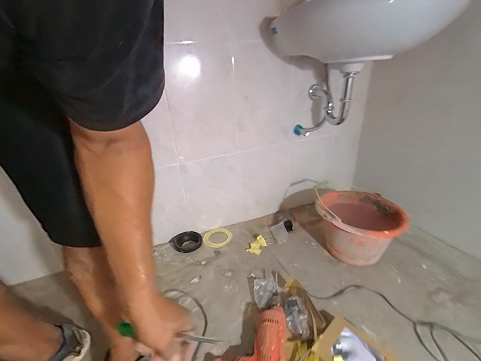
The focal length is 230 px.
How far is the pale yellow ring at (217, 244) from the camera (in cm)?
101.0
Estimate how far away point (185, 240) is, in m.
0.963
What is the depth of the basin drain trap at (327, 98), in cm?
91.1
